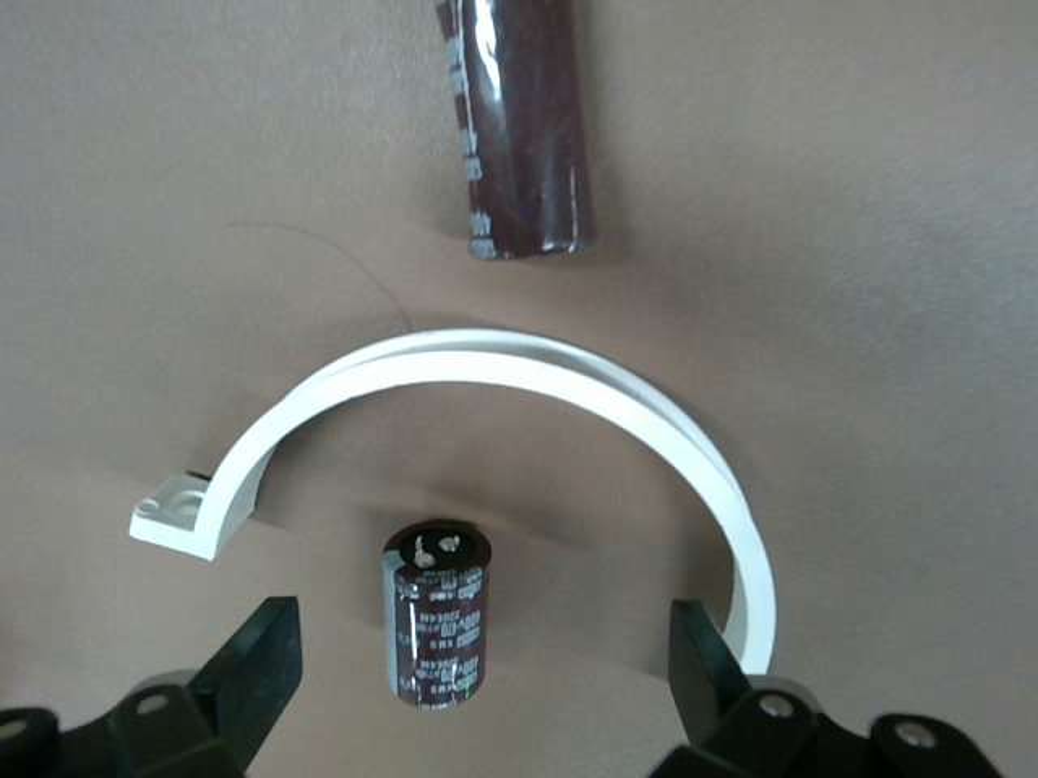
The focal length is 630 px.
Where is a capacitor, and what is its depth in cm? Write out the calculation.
Location: (433, 559)
Endpoints: (437, 519), (437, 709)
Size in pixels = 709 - 519 = 190 px
Physical size ≈ 5.3 cm
Distance = focal length · physical size / size in pixels = 630 · 5.3 / 190 = 17.6 cm
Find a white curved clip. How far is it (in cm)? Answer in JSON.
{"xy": [498, 357], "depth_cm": 14.5}
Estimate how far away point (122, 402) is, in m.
0.19
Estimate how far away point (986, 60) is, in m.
0.13
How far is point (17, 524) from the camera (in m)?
0.21
